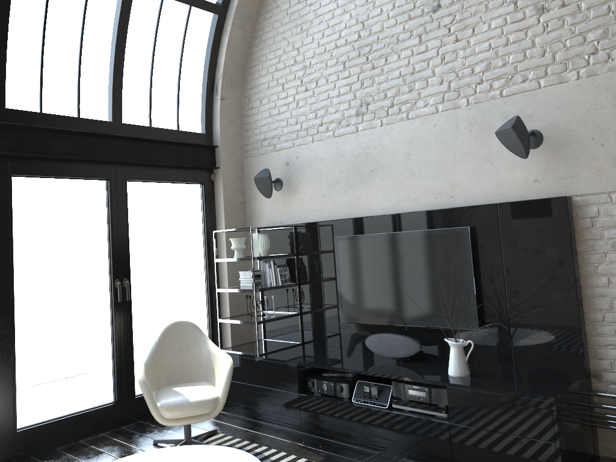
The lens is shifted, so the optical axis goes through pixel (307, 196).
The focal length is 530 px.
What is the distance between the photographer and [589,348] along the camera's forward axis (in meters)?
3.56

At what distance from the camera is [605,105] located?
11.5ft

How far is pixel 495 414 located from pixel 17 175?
398 centimetres

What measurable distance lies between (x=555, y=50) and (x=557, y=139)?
2.08ft

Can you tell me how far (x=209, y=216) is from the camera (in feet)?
18.8

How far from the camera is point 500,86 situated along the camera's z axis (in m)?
3.99

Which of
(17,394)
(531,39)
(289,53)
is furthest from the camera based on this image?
(17,394)

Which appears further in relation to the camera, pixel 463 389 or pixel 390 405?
pixel 390 405

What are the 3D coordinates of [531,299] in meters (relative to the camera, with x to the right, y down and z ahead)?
(1.56, 0.72, 3.73)

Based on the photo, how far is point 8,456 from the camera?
13.4 ft

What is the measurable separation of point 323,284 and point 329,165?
1.14m

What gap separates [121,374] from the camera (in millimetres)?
4802

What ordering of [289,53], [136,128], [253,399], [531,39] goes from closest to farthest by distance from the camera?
1. [531,39]
2. [253,399]
3. [136,128]
4. [289,53]

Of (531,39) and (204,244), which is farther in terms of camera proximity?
(204,244)

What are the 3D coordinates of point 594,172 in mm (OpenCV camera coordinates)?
(1910, -157, 3555)

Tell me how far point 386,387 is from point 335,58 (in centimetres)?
298

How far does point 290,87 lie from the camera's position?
217 inches

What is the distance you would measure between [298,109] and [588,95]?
271 centimetres

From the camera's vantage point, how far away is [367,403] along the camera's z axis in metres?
3.97

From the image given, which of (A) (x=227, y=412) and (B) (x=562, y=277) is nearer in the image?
(B) (x=562, y=277)

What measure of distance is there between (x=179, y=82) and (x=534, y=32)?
344cm

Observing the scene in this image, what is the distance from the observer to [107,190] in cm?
492

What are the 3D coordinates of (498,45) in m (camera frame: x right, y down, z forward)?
(1.44, -1.14, 4.01)
